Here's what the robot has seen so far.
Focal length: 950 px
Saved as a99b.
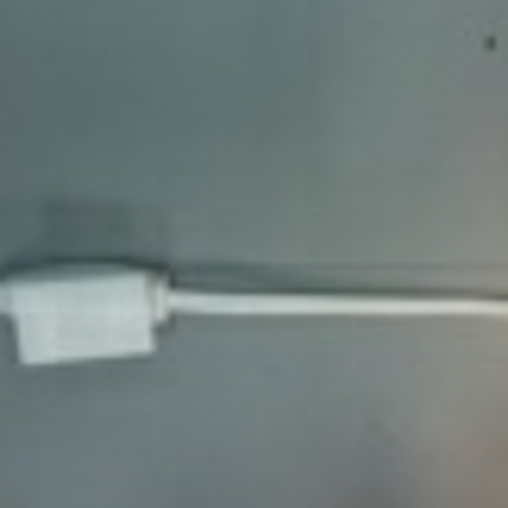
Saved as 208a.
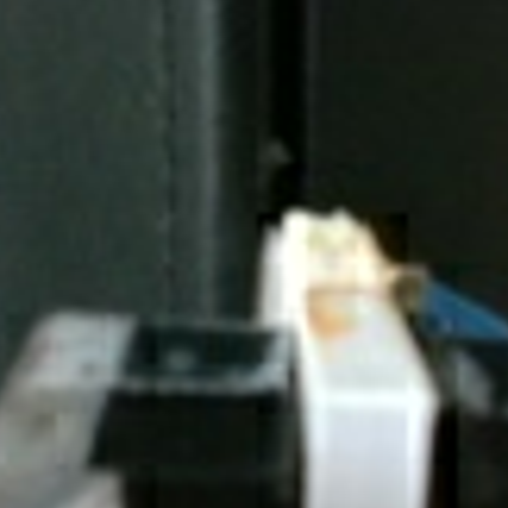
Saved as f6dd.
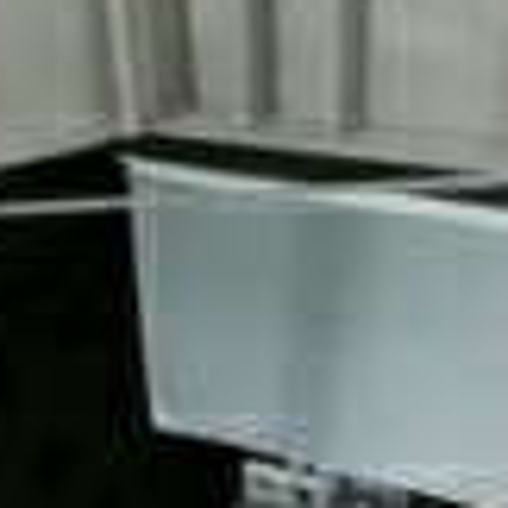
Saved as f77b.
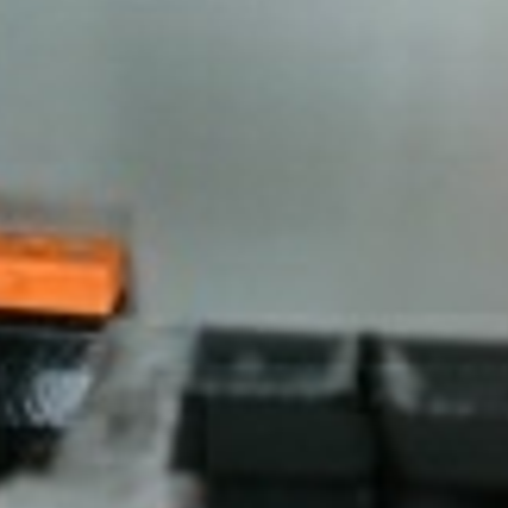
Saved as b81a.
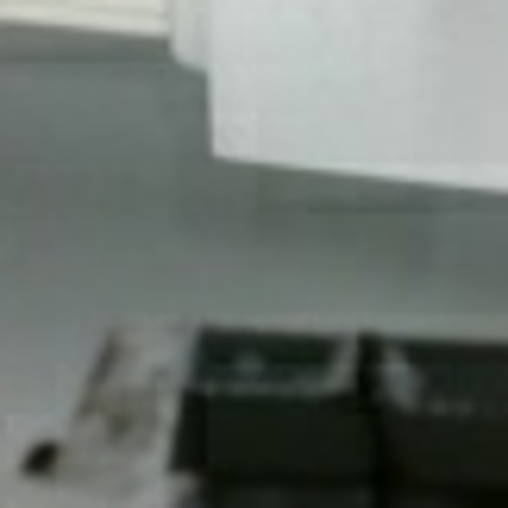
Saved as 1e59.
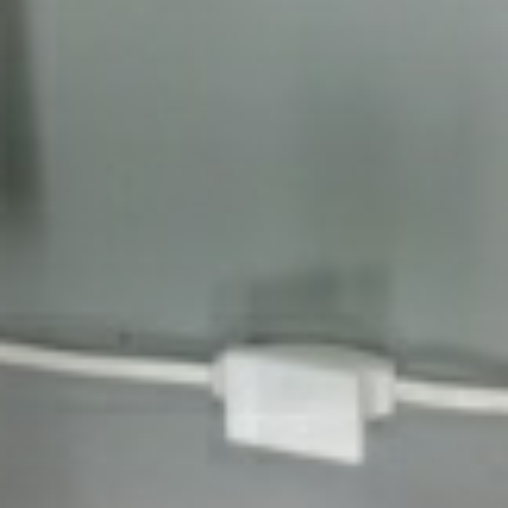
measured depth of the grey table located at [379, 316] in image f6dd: 41.5 cm
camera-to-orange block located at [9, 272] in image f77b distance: 24.8 cm
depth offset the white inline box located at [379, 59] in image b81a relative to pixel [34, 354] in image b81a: -5.5 cm
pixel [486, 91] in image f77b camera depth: 22.9 cm
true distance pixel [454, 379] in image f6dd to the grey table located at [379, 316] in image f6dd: 4.3 cm
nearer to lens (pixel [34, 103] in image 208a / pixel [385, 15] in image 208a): pixel [385, 15] in image 208a
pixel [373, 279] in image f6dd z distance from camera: 40.8 cm
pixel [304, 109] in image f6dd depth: 29.3 cm
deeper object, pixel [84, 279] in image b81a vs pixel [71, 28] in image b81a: pixel [84, 279] in image b81a
